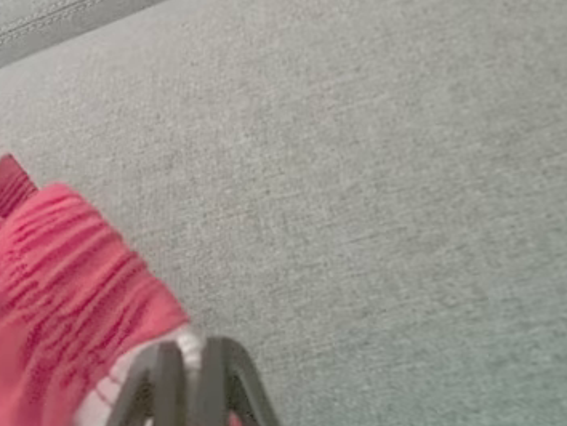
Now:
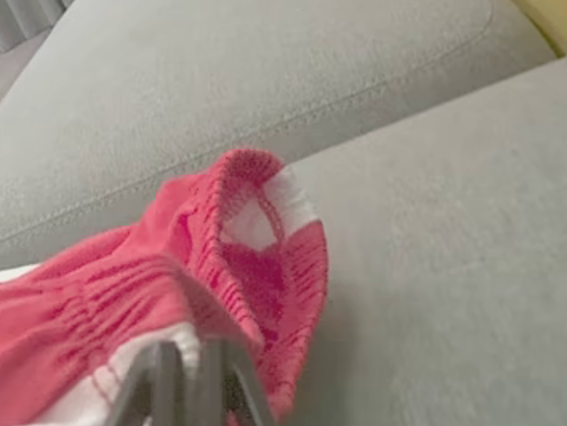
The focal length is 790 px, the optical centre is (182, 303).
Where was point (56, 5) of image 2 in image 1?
out of view
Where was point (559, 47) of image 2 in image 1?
out of view
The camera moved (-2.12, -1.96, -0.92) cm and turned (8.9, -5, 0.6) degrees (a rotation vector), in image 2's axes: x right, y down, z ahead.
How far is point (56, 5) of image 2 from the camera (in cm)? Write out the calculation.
Match in image 1: out of view, so can't triangulate
Depth by eye ≈ 367.4 cm
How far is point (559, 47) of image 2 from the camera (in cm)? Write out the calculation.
Match in image 1: out of view, so can't triangulate
Depth by eye ≈ 55.9 cm
